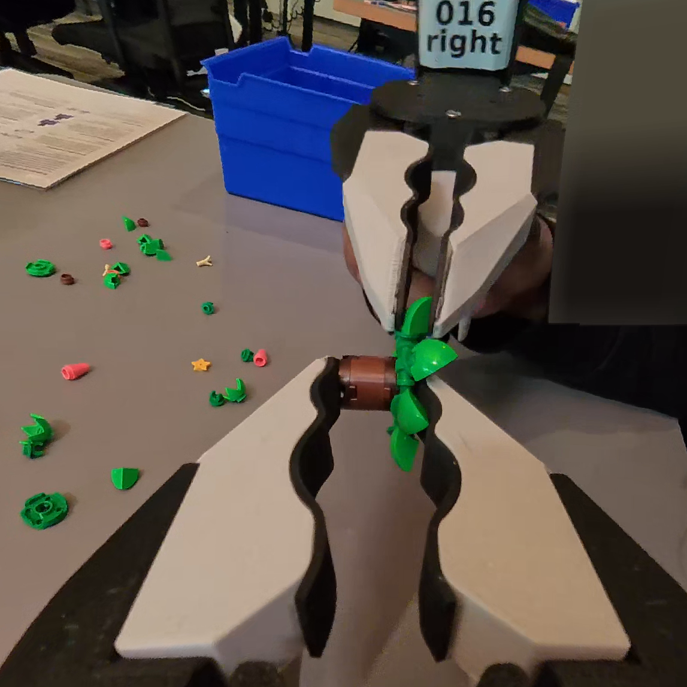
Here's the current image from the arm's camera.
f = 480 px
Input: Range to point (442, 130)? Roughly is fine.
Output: around 20 cm
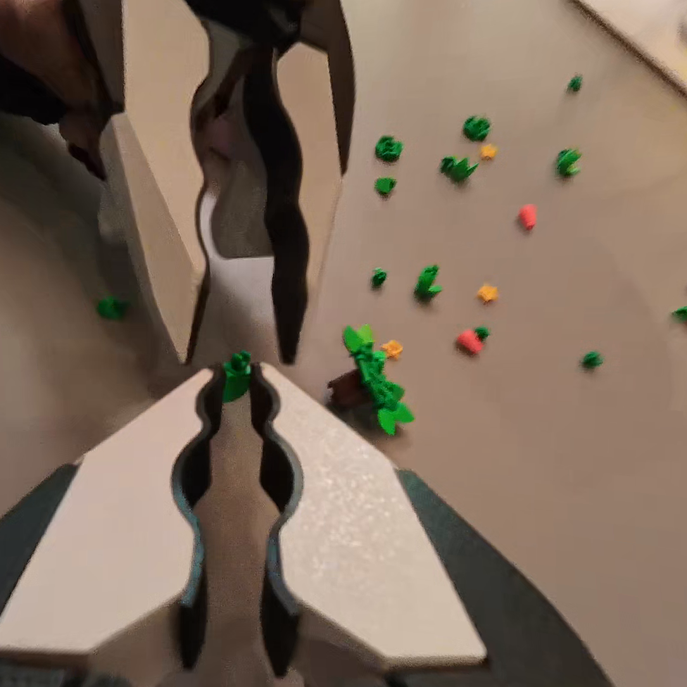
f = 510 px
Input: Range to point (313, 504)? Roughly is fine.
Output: around 8 cm
